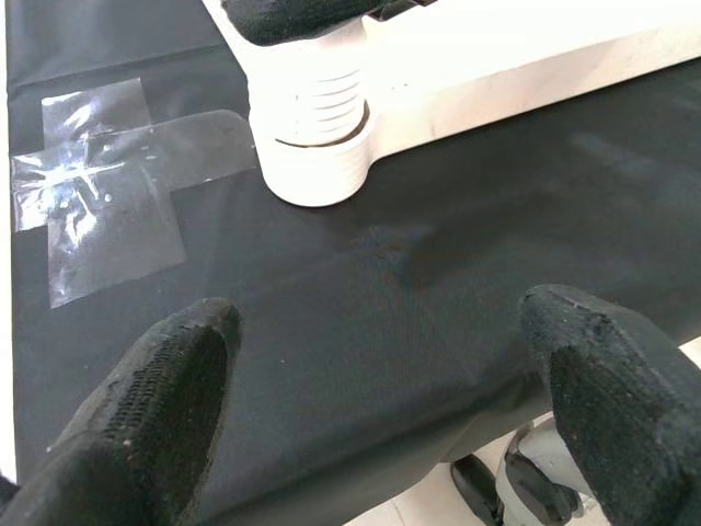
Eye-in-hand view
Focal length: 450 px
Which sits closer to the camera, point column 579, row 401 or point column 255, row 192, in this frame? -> Should be point column 579, row 401.
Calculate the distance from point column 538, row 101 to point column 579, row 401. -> Approximately 0.210 m.
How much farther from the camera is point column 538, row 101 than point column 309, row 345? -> It's 0.065 m deeper.
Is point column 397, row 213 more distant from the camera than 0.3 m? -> no
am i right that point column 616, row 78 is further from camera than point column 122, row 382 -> yes
